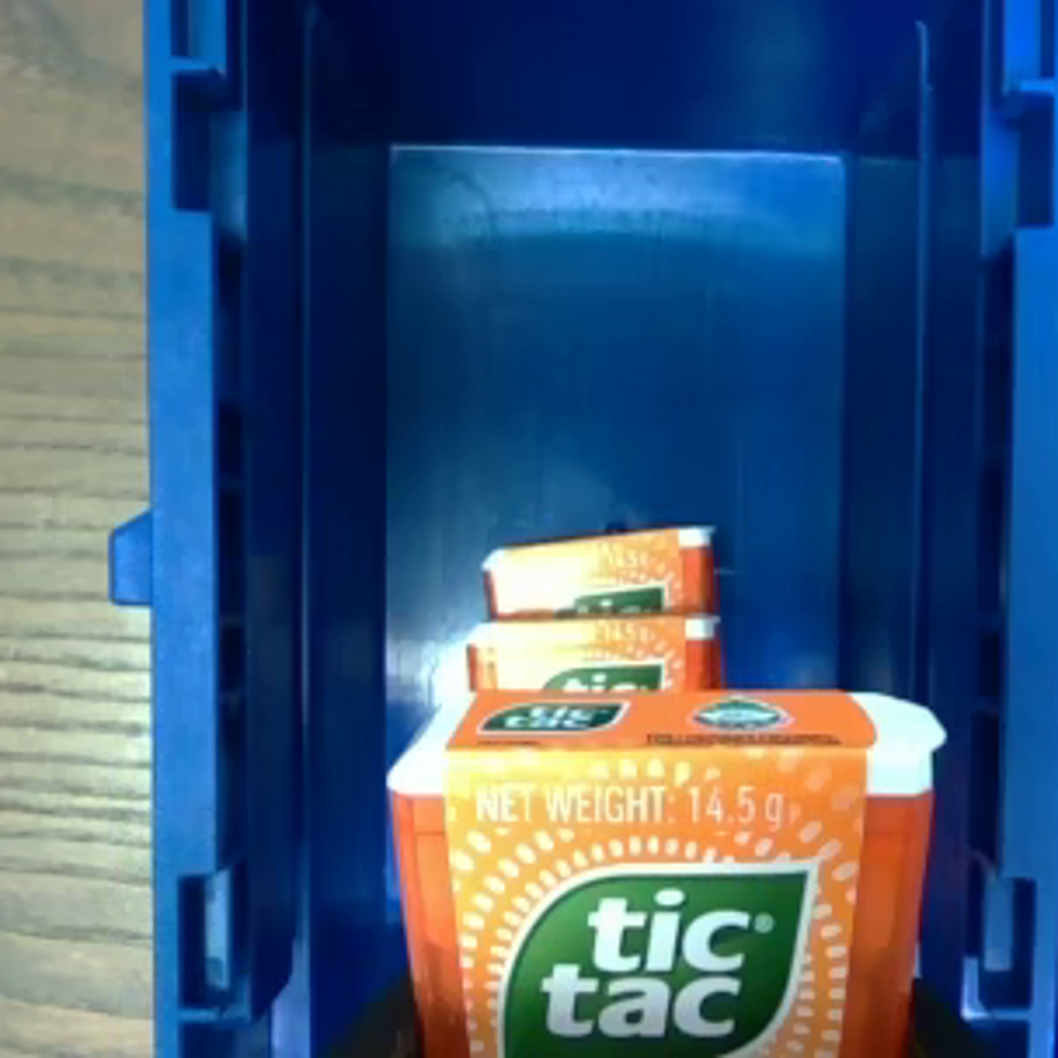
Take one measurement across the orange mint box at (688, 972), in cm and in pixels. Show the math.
Actual size ~ 3.5 cm
Edges: (415, 972), (910, 972)
Apparent size = 910 - 415 = 495 px
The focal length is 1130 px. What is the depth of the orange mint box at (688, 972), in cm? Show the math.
Distance from the camera = focal length * actual size / apparent size = 1130 * 3.5 / 495 = 8.0 cm
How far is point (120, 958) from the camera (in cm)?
20.3
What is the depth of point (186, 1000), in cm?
12.1
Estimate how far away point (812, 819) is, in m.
0.078
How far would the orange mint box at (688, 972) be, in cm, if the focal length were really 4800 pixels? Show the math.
Distance from the camera = focal length * actual size / apparent size = 4800 * 3.5 / 495 = 33.9 cm
